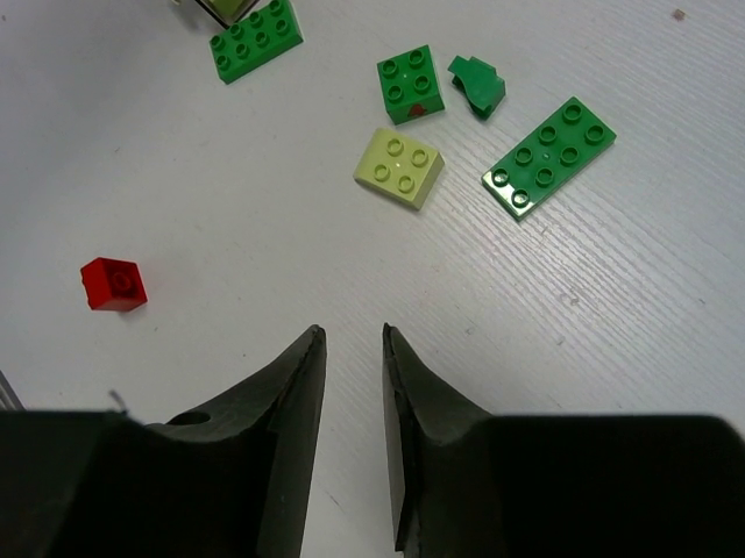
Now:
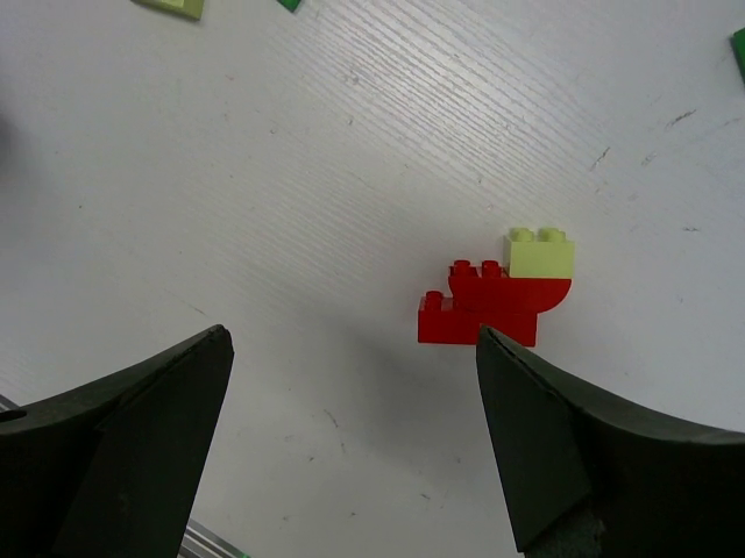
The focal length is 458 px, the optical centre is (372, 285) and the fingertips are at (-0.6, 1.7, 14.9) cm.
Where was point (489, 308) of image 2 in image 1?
out of view
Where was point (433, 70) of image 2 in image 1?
[671, 310]
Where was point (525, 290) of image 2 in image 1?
out of view
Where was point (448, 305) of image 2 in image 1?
out of view
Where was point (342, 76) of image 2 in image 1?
[561, 294]
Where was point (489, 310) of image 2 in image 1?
out of view
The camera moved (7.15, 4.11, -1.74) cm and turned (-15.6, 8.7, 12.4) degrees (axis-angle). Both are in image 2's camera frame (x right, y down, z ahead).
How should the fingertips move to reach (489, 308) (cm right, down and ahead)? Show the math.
In image 1: out of view, so can't triangulate
Estimated depth ≈ 24.5 cm
Right of the camera = (x - centre x) × depth / focal length = (489 - 372) × 24.5 / 458 = 6.3 cm
Down from the camera = (y - centre y) × depth / focal length = (308 - 285) × 24.5 / 458 = 1.2 cm
From the fingertips = (right, down, depth) - fingertips = (6.3, 1.2, 24.5) - (-0.6, 1.7, 14.9) = (6.9, -0.5, 9.6) cm
Is that point where the fingertips would close? no
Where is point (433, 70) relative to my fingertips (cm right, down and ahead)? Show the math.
In image 1: (671, 310)
Lens distortion: small
Without the rotation = (671, 310) rotated by (15.6, -8.7, -12.4) degrees = (575, 132)
Disparity in x = 575 - 433 = 142 px
Pixels from centre = 575 - 372 = 203 px
Depth = (focal length × move right - pixels from centre × move ahead) / disparity = (458 × 7.15 - 203 × (-1.74)) / 142 = (3274.7 - (-353.22)) / 142 = 3627.92 / 142 = 25.5 cm
Right of the camera = (x - centre x) × depth / focal length = (433 - 372) × 25.5 / 458 = 3.4 cm
Down from the camera = (y - centre y) × depth / focal length = (70 - 285) × 25.5 / 458 = -12.0 cm
From the fingertips = (right, down, depth) - fingertips = (3.4, -12.0, 25.5) - (-0.6, 1.7, 14.9) = (4.0, -13.7, 10.6) cm
Is that point where the fingertips would close? no
